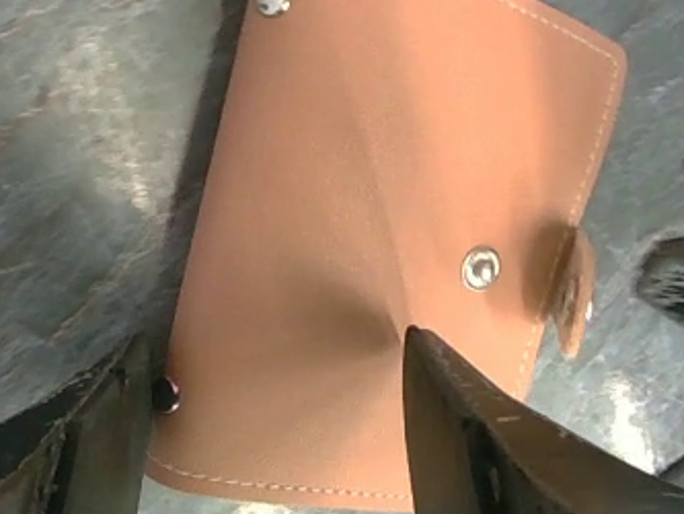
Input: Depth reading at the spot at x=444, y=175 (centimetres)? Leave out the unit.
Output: 15.3
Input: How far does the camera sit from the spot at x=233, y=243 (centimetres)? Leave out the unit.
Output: 14.2
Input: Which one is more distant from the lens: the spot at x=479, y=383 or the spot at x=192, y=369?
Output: spot at x=192, y=369
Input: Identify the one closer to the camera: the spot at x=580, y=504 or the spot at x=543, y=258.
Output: spot at x=580, y=504
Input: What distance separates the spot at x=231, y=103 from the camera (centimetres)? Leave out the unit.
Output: 14.3
